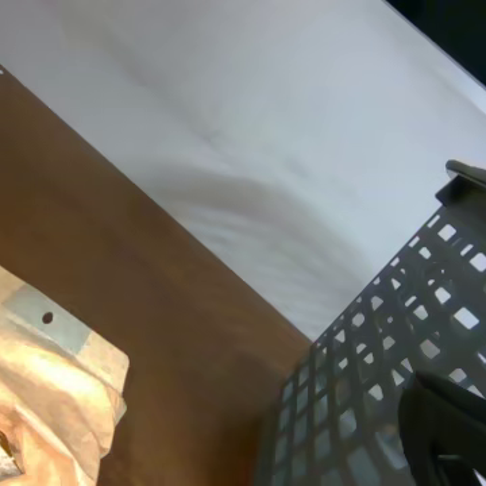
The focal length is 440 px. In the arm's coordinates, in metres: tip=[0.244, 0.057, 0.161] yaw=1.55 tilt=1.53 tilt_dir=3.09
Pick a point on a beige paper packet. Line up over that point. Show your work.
Beige paper packet: at (27, 365)
Where the gripper would land: below the image
Offset right in the image ≈ -0.008 m
Offset up in the image ≈ 0.118 m
Image right, in the arm's axes = (cos(yaw), sin(yaw)) = (cos(1.55), sin(1.55)) = (0.021, 1.000)
Image up, in the arm's axes = (-sin(yaw), cos(yaw)) = (-1.000, 0.021)
Move = offset right × image right + offset up × image up = -0.008 × (0.021, 1.000) + 0.118 × (-1.000, 0.021) = (-0.118, -0.006) m
Target = tip + move = (0.244, 0.057) + (-0.118, -0.006) = (0.126, 0.051) m
Length of the move = √((-0.118)² + (-0.006)²) = 0.118 m
Lined up before moving (within 0.02 m)? 0.118 ≥ 0.02, so no
